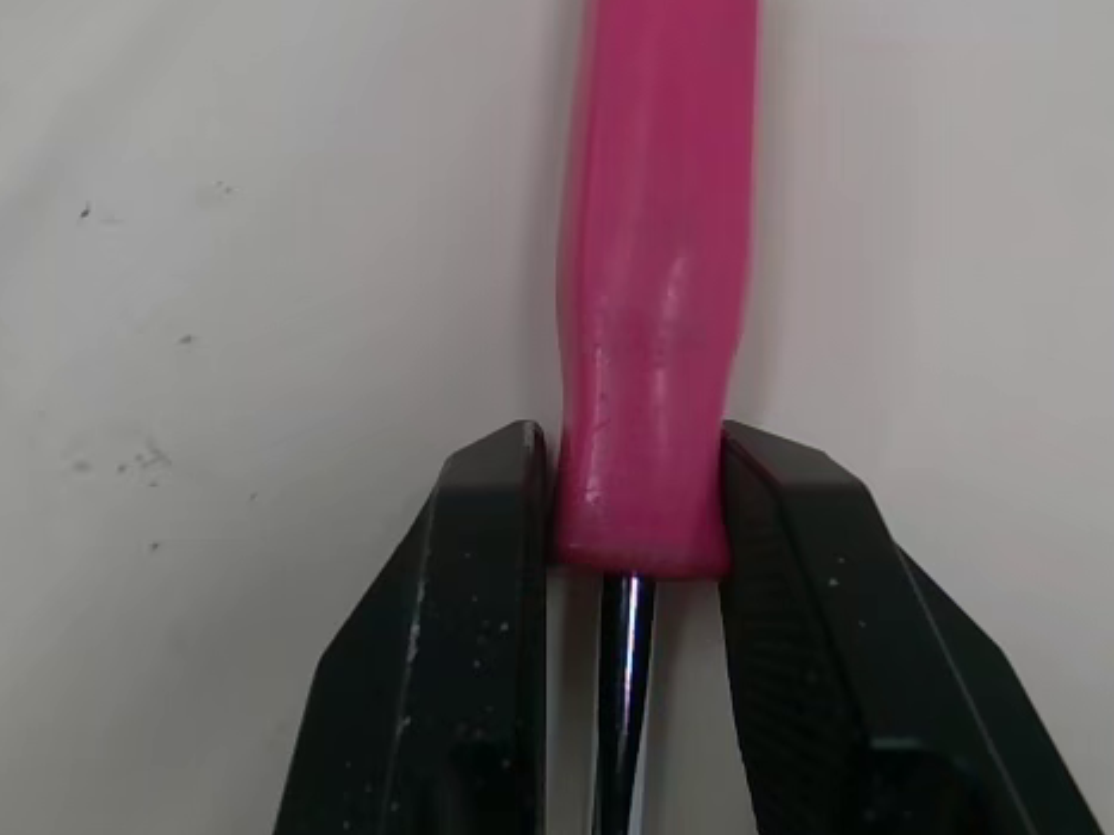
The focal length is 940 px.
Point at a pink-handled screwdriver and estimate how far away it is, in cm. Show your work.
Pixel: (659, 161)
Edges: (564, 378), (726, 389)
Size in pixels = sqrt((726 - 564)^2 + (389 - 378)^2) = 162 px
True size: about 1.6 cm
Depth = focal length * true size / size in pixels = 940 * 1.6 / 162 = 9.3 cm
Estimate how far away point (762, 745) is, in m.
0.08
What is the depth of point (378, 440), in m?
0.10
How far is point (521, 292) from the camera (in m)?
0.11
